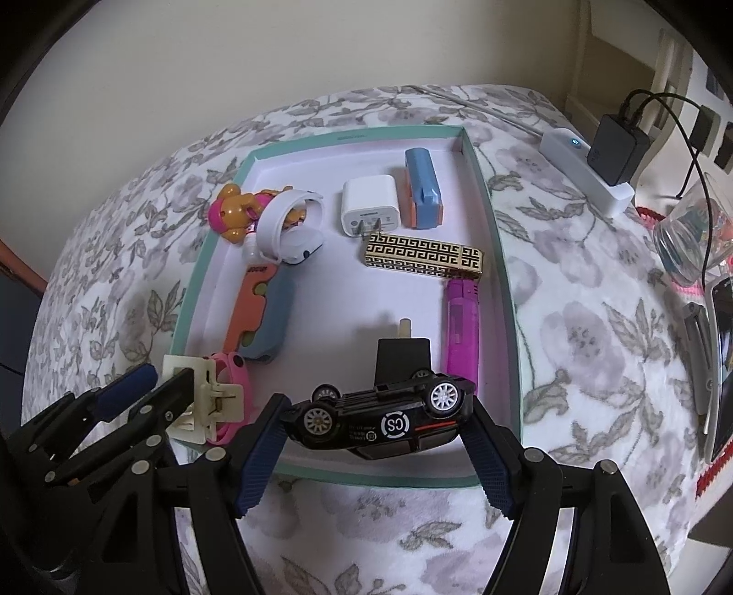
closer to viewer the white charger at (369, 206) vs the black toy car at (380, 412) ... black toy car
farthest of the surface at (227, 402) and the purple lighter at (463, 325) ... purple lighter at (463, 325)
the teal-rimmed white box at (504, 275) vs the gold patterned case at (424, 256) nearer ... teal-rimmed white box
the black plug adapter at (403, 362) depth estimate (cm) ... 13.4
further back: the white power strip at (587, 179) or the surface at (156, 261) ... surface at (156, 261)
